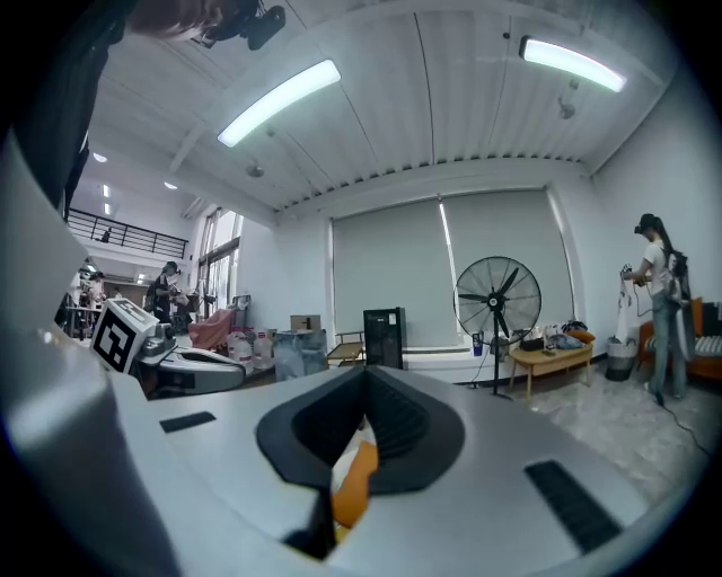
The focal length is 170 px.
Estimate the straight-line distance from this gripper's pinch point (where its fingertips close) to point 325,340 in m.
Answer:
2.44

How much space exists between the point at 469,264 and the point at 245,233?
4.53m

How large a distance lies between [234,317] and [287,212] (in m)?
2.28

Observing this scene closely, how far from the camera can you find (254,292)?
10.031 feet

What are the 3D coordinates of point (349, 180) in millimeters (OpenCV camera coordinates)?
(-249, -1602, 2339)

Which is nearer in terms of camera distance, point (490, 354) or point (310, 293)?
point (490, 354)

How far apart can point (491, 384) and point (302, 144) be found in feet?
11.83

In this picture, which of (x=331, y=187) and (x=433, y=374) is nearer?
(x=433, y=374)

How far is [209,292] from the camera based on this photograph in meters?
4.51

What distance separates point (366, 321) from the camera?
5.764ft

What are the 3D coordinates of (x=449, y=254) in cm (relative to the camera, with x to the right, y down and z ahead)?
(112.7, -43.1, 213.3)

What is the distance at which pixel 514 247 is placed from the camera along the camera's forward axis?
5.998ft

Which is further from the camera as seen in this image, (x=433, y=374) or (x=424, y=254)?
(x=424, y=254)

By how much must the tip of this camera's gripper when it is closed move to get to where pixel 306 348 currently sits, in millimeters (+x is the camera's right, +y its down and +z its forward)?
(-716, 713, 1841)

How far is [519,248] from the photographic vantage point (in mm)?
1805

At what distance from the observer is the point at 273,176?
202.6 cm

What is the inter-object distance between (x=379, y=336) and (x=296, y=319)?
4.979 feet

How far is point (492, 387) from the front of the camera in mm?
1585

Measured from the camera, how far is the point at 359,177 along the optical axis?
7.465 ft

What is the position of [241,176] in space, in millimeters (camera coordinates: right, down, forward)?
(-1765, -1572, 1865)

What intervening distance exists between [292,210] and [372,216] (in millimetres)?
1480

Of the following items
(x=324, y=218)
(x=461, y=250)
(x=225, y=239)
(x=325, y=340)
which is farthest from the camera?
(x=225, y=239)

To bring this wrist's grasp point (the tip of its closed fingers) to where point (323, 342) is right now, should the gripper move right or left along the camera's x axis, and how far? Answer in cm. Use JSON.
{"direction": "left", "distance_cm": 58.9}

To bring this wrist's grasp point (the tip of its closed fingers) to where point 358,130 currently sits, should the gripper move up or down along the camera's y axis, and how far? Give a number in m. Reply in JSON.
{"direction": "up", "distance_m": 1.746}

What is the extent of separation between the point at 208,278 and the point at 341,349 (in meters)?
6.04

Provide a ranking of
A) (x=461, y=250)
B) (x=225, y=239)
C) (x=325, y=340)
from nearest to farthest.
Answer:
(x=461, y=250)
(x=325, y=340)
(x=225, y=239)

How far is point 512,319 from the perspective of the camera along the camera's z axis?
1166 mm
